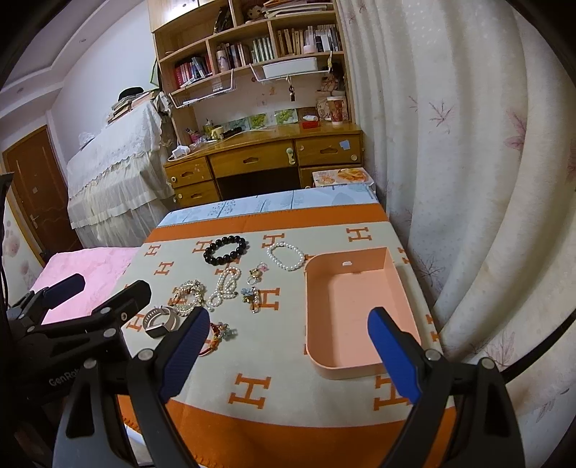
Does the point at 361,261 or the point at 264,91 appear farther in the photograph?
the point at 264,91

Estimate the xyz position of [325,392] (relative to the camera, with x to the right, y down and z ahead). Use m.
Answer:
(0.043, 0.170, 0.215)

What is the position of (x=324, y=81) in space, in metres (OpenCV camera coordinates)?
(0.237, -1.099, 1.136)

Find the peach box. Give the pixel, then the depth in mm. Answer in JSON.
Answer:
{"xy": [363, 370], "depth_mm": 203}

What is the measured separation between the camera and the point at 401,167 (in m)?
0.558

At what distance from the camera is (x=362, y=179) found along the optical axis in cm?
84.9

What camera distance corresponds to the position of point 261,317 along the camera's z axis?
1.043ft

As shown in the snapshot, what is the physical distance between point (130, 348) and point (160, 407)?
0.372 meters

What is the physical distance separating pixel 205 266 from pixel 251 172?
3.027ft

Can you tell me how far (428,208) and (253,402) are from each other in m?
0.467

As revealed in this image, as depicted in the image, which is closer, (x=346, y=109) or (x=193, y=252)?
(x=193, y=252)

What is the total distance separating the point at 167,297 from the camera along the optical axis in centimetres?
37.9

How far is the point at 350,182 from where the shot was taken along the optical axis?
84.2 centimetres

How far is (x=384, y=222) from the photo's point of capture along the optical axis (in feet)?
1.448

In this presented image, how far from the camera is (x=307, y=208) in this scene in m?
0.537

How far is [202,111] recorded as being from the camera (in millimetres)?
1386

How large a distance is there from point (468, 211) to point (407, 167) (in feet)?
0.946

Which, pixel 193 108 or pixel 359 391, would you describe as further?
pixel 193 108
